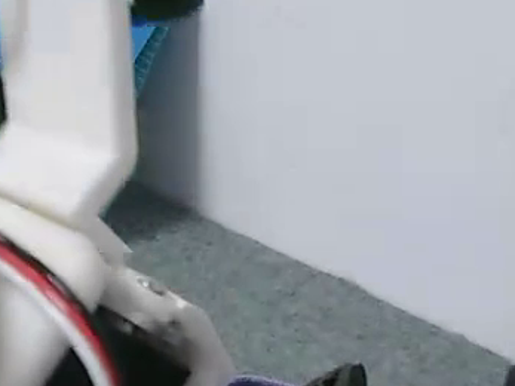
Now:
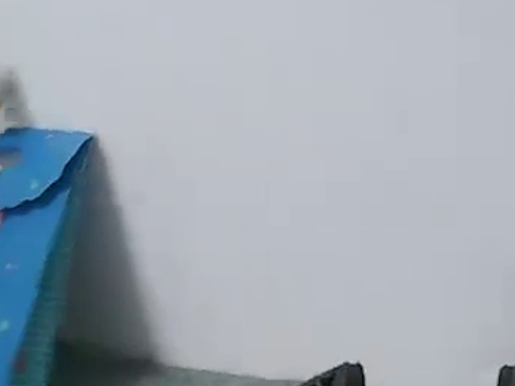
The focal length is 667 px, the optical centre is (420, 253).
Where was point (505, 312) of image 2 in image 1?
out of view
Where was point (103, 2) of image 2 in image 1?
out of view
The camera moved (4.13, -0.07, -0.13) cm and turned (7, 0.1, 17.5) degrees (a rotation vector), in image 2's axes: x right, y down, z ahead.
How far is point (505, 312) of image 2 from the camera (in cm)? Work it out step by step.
Same point in image 1: out of view, so can't triangulate
Estimated depth ≈ 48.3 cm
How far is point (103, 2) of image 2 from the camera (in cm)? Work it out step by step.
Same point in image 1: out of view, so can't triangulate
Estimated depth ≈ 43.1 cm
